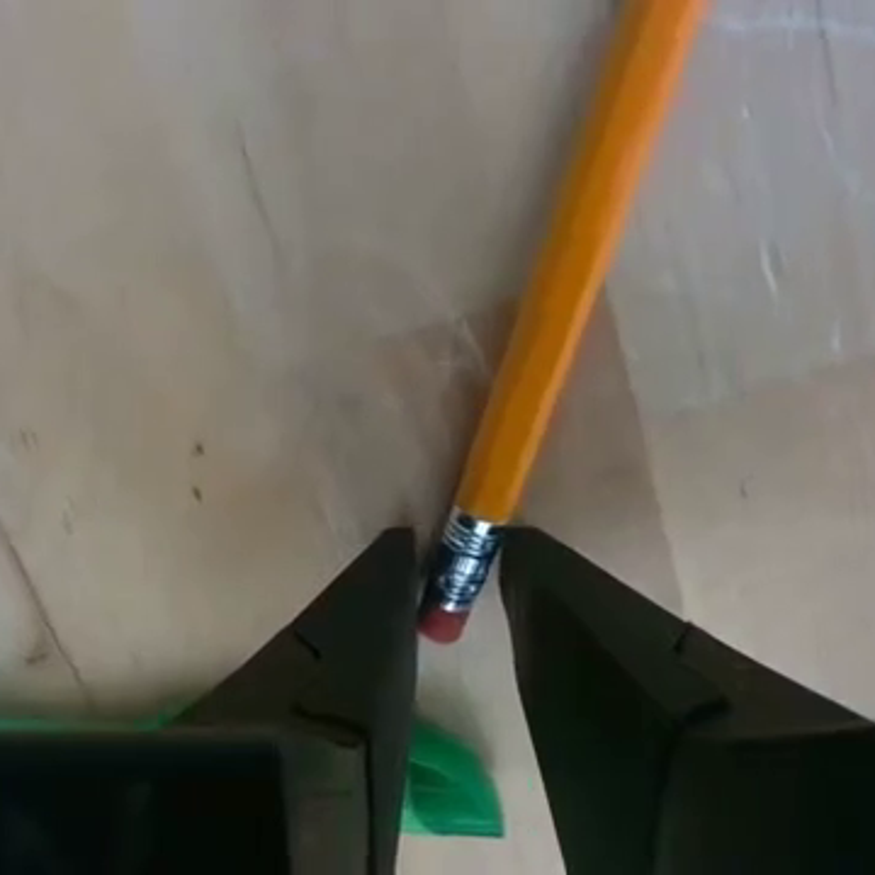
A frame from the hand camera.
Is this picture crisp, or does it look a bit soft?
A bit soft
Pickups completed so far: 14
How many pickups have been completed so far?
14 pickups
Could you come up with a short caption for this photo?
Gripper jaws around a pencil's eraser end
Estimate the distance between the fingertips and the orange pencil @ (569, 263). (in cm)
Close to 4.3 cm.
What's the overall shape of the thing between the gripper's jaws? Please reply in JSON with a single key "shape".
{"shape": "long, thin and straight"}
